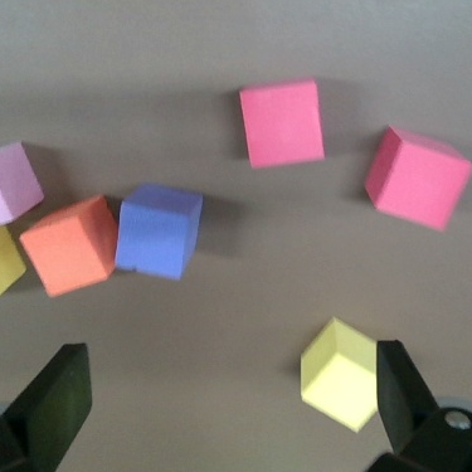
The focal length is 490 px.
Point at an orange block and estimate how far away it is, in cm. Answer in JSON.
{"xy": [71, 244], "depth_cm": 42.0}
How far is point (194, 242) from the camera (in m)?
0.463
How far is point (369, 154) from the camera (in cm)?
43.9
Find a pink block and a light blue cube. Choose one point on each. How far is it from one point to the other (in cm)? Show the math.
Pink block: at (418, 176), depth ≈ 38.3 cm
Light blue cube: at (157, 229), depth ≈ 40.9 cm
Offset across the image ≈ 21.5 cm
Depth offset = 40.9 - 38.3 = 2.6 cm
Straight-line distance = √(offset across the image² + depth offset²) = √(21.5² + 2.6²) = 21.7 cm
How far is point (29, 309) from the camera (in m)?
0.508
